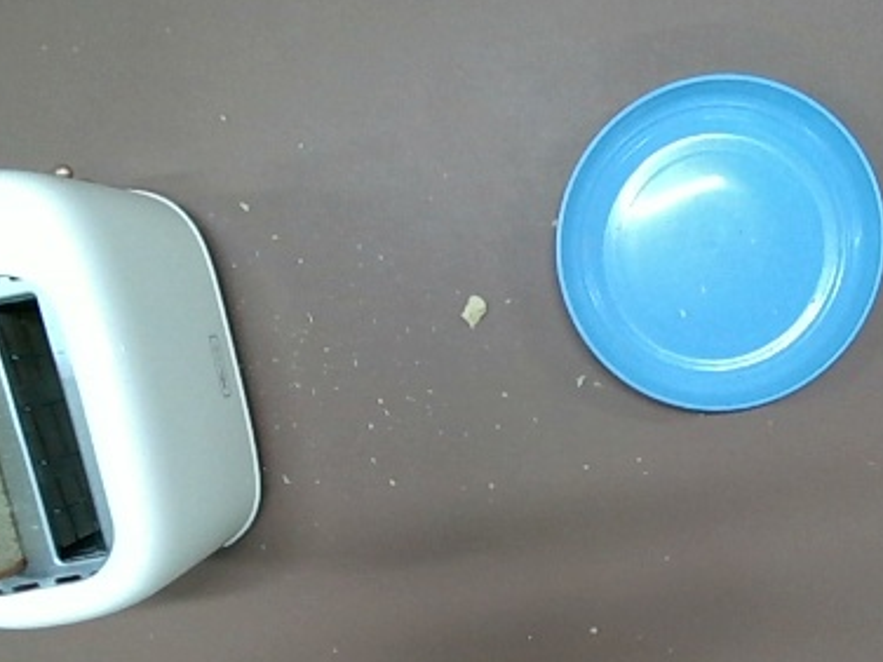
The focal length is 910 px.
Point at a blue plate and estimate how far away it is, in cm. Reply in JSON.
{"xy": [722, 224], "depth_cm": 56.2}
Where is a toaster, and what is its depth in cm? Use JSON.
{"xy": [73, 285], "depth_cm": 42.3}
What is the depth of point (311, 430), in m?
0.60
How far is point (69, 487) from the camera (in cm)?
44.9
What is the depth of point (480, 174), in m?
0.57
